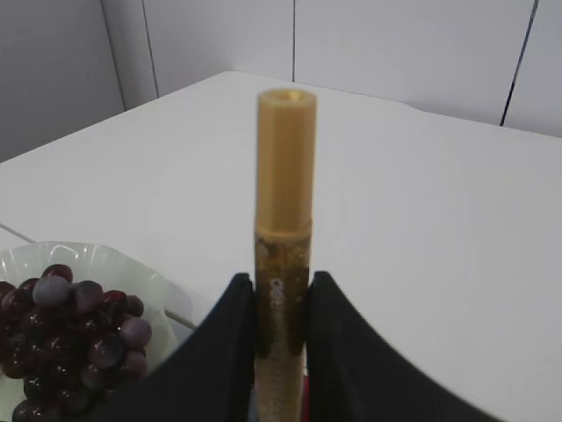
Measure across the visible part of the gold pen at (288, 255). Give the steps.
Actual size ≈ 1.3 cm
Endpoints: (255, 255), (309, 256)
Size in pixels = √((309 − 255)² + (256 − 255)²) = 54 px
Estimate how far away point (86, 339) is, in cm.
24.6
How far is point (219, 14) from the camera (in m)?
0.910
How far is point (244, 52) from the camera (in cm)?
92.0
